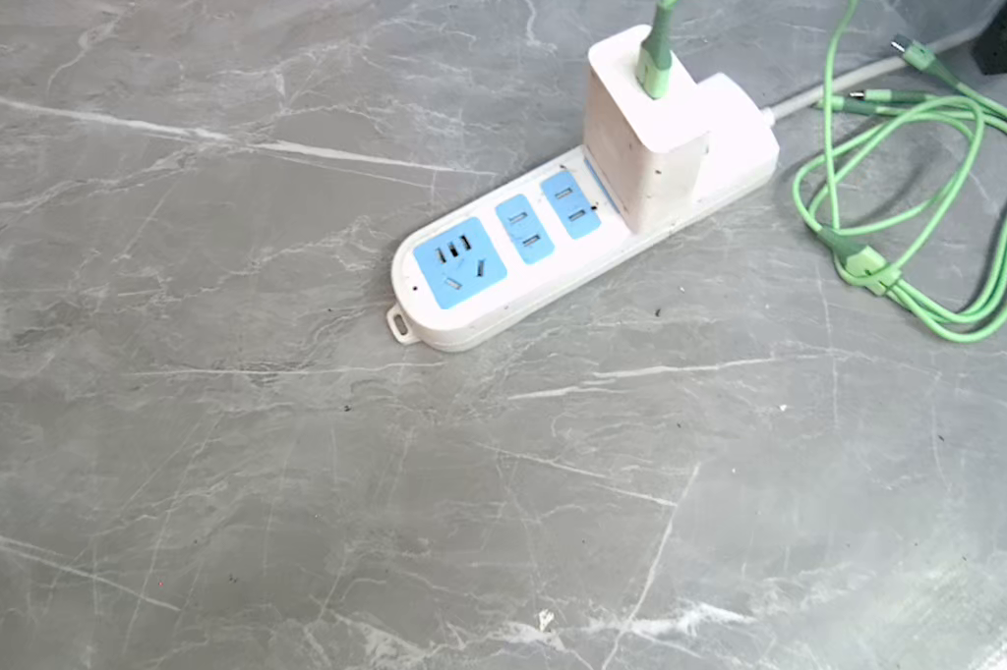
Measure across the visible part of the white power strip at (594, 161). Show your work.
True size ≈ 18.4 cm
Endpoints: (392, 274), (734, 84)
Apparent size = √((734 - 392)² + (274 - 84)²) = 391 px
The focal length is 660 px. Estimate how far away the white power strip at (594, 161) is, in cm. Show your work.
Depth = focal length · true size / apparent size = 660 · 18.4 / 391 = 31.1 cm
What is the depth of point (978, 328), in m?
0.308
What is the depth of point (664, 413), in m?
0.301
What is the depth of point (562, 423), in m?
0.301
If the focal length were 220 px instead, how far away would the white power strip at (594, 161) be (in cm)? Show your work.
Depth = focal length · true size / apparent size = 220 · 18.4 / 391 = 10.4 cm
